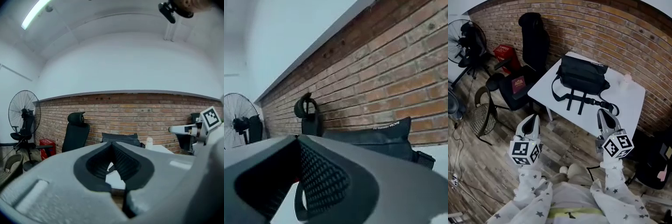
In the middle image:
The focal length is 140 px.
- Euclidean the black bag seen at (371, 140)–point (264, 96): 233 centimetres
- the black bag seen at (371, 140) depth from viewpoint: 43 centimetres
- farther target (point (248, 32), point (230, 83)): point (230, 83)
